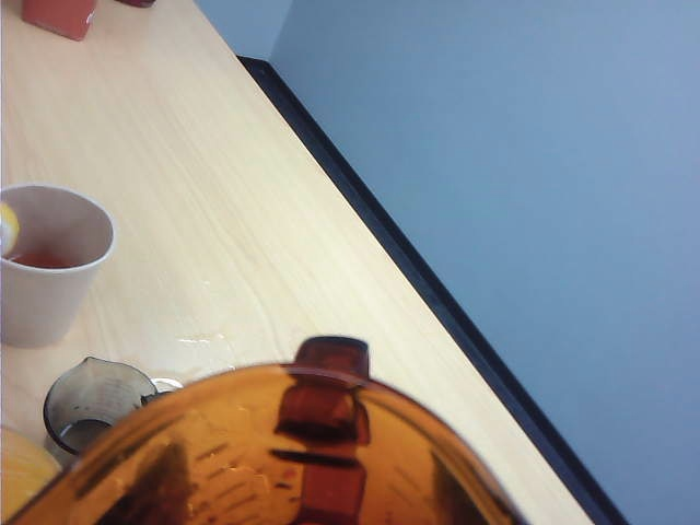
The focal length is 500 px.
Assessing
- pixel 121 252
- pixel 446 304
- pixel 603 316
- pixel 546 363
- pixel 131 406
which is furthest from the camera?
pixel 446 304

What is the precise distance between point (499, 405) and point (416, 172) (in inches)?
57.71

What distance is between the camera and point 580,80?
55.80 inches

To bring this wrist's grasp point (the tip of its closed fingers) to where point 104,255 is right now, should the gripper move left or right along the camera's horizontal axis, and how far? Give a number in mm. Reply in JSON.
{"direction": "left", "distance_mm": 143}

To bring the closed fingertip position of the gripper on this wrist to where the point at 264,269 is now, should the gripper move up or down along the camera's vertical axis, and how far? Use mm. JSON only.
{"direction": "up", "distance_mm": 28}

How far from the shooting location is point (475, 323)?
1822 millimetres

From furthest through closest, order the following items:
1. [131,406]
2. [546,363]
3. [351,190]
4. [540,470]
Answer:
[351,190] → [546,363] → [540,470] → [131,406]

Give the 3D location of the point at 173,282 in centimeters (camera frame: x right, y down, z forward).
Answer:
(-15.8, 1.9, 42.9)

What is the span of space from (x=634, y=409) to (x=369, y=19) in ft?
5.48

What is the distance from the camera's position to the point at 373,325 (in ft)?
1.71

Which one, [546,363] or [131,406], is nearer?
[131,406]

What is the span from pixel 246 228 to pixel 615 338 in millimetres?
1309

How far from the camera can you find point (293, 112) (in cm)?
241.1

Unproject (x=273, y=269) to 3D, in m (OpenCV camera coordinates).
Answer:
(-0.083, 0.009, 0.503)

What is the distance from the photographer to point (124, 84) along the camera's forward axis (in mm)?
589

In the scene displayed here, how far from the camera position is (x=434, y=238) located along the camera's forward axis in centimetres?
189.7

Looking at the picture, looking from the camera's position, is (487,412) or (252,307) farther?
(487,412)

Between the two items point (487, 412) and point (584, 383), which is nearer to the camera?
point (487, 412)

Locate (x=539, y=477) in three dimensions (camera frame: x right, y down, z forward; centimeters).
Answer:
(18.2, 21.4, 49.5)

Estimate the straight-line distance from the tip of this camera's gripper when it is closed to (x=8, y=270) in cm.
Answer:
25.4

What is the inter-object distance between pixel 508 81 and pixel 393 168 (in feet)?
1.86

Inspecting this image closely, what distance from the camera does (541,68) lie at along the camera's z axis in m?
1.50

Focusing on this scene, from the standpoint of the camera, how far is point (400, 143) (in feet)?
6.40

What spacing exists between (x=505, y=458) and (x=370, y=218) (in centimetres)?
164.9

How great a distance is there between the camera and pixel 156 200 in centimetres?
48.7

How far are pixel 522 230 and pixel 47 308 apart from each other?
1.52 meters

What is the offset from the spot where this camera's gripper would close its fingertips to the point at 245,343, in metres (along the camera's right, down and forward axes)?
(-0.085, 0.034, 0.328)
